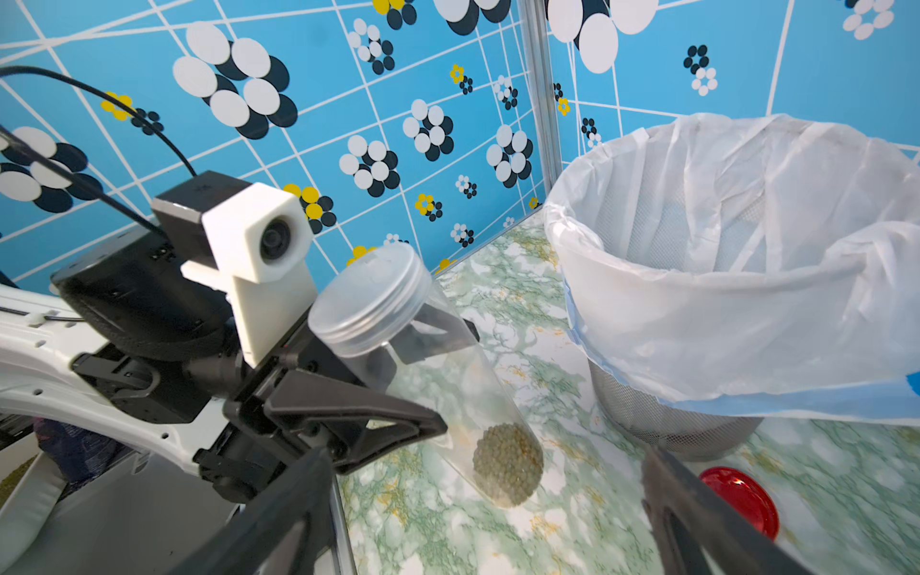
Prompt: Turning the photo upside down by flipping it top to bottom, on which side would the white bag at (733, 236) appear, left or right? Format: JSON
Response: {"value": "right"}

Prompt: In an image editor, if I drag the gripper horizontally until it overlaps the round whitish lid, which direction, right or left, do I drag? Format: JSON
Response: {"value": "left"}

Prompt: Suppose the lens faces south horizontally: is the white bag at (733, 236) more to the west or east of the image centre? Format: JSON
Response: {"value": "west"}

